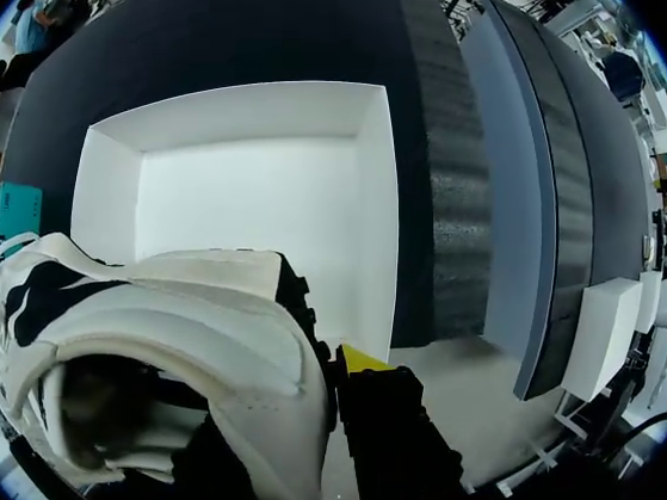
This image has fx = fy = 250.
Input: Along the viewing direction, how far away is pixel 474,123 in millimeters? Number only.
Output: 372
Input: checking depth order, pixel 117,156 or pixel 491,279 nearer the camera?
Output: pixel 117,156
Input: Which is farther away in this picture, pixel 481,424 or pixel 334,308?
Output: pixel 481,424
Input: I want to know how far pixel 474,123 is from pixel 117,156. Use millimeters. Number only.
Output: 606
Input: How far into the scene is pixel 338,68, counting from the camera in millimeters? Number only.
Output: 344
